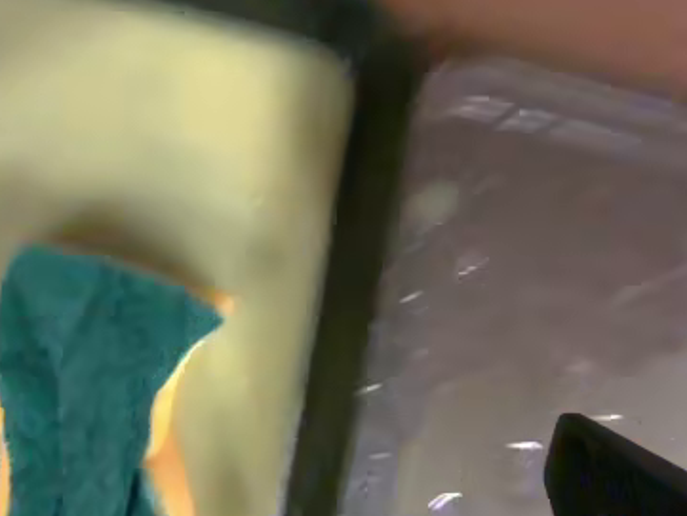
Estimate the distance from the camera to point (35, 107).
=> 18.9 centimetres
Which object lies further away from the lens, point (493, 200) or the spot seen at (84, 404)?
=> point (493, 200)
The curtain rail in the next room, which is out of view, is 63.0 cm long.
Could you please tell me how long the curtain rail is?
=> The curtain rail is 63.0 cm long.
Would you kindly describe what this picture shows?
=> It is a blurry close-up of a teal item with yellow-orange edges on a pale yellowish surface, with a dark strip separating it from a shiny grey-brown area where a black tip pokes in at the lower right.
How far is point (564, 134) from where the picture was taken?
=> 25.4 centimetres
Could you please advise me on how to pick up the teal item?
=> Grip it gently by an edge.
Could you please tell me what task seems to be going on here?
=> It may be a cleaning or wiping task, though the photo is too blurry to be certain.
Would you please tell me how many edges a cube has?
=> A cube has twelve edges.
